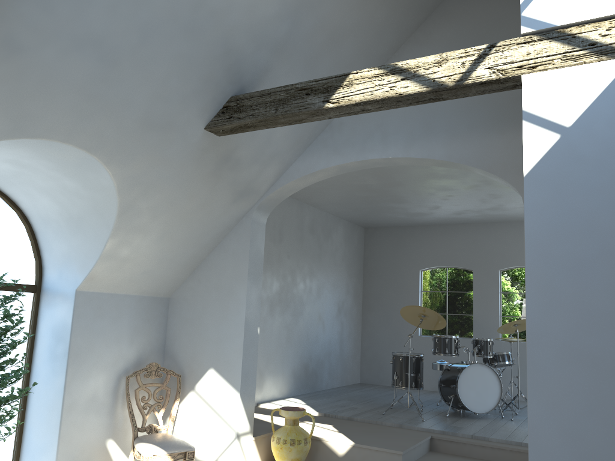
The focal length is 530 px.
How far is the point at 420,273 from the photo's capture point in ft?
32.1

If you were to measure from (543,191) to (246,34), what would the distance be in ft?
7.39

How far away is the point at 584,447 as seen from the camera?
259 cm

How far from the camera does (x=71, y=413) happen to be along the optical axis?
467 cm

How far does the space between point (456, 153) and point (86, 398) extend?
3913mm

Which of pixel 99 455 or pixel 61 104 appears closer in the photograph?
pixel 61 104

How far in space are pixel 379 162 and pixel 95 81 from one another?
258cm

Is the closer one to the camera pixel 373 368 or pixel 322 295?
pixel 322 295

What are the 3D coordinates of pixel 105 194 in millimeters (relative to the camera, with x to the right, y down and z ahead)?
(-1606, -289, 4231)

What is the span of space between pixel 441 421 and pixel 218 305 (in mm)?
3111

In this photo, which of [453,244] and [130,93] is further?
[453,244]

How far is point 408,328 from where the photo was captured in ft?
31.8

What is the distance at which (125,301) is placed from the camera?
524 centimetres

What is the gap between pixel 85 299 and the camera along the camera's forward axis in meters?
4.84

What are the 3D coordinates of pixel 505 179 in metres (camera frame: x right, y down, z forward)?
(1.57, -0.41, 4.22)

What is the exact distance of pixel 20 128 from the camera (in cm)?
329

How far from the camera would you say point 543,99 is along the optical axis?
2950mm

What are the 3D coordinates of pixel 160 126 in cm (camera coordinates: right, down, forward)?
(-109, -76, 393)

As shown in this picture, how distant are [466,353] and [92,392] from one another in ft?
20.9

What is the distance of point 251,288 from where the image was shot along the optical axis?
5.35m

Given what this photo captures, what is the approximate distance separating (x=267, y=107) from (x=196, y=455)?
11.4ft

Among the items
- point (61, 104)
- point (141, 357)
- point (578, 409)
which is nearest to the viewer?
point (578, 409)

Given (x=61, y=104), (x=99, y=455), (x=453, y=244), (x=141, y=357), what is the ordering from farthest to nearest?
(x=453, y=244), (x=141, y=357), (x=99, y=455), (x=61, y=104)
